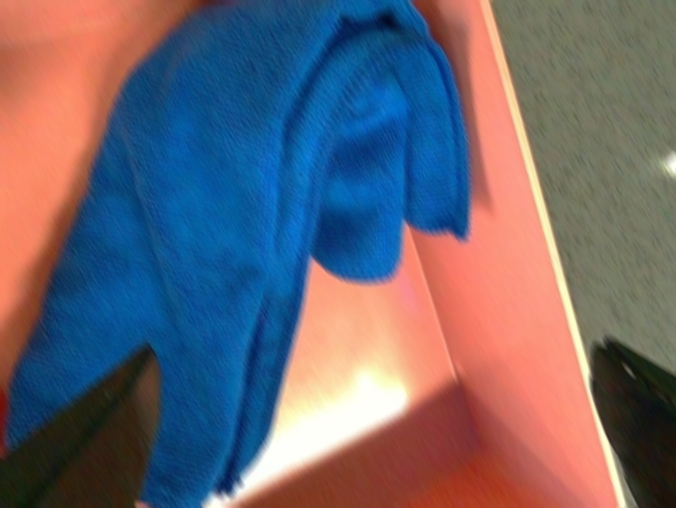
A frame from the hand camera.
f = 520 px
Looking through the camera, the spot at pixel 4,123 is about 23 cm away.
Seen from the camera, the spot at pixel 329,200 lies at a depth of 23 cm.
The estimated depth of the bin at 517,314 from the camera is 23 cm.
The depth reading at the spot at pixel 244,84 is 18 cm.
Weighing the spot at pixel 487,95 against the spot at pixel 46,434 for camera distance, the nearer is the spot at pixel 46,434.
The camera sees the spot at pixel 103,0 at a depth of 22 cm.
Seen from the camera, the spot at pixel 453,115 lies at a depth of 21 cm.
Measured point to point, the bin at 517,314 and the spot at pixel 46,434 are 20 cm apart.
